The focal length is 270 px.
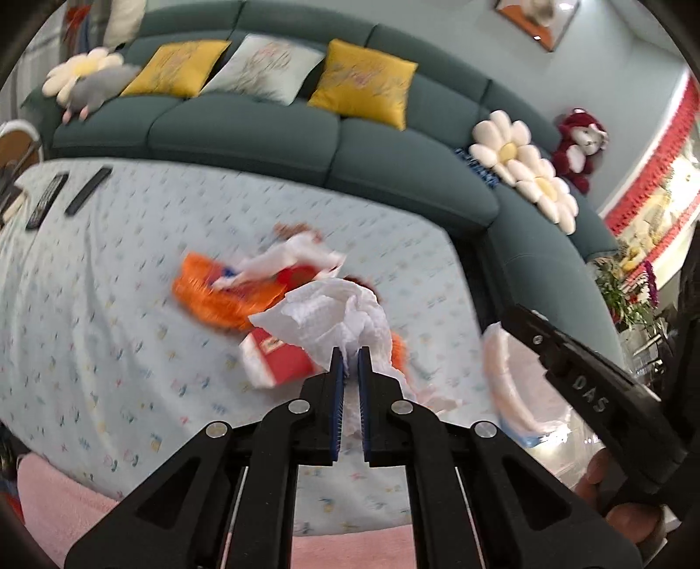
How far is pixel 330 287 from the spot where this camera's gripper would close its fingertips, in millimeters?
46

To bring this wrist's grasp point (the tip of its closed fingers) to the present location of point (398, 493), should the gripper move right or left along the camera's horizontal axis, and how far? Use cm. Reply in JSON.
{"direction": "right", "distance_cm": 5.7}

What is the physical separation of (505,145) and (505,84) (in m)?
0.50

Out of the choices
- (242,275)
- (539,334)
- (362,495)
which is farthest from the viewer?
(242,275)

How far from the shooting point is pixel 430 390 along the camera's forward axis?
339 millimetres

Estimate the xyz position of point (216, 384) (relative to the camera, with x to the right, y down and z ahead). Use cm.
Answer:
(-15.4, 11.4, 26.6)

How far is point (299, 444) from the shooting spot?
0.221ft

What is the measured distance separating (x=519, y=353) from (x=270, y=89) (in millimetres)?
1250

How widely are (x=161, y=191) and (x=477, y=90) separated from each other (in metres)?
1.64

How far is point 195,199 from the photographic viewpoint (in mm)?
420

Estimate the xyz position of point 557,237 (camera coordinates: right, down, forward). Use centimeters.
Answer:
(99.8, -22.6, 101.1)

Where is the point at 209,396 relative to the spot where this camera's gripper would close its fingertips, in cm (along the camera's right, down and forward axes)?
(-15.9, 9.1, 12.4)

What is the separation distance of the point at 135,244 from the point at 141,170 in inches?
9.15

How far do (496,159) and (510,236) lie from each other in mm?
634

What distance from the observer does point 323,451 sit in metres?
0.07

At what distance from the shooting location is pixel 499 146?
1226 mm

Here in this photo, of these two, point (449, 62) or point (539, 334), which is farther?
point (449, 62)

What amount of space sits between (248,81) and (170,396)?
1.16 m

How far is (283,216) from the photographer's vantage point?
18.26 inches

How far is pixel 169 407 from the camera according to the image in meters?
0.23

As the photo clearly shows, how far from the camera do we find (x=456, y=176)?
0.98 metres

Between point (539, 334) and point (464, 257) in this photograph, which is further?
point (464, 257)

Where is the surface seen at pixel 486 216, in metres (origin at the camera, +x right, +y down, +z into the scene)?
(0.564, -0.281, 1.003)

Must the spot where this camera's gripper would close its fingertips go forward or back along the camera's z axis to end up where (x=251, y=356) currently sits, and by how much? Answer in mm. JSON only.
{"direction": "forward", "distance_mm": 137}

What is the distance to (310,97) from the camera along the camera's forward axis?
1007 millimetres

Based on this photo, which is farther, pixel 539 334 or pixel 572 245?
pixel 572 245

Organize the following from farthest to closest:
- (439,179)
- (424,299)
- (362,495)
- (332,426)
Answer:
(439,179) → (424,299) → (362,495) → (332,426)
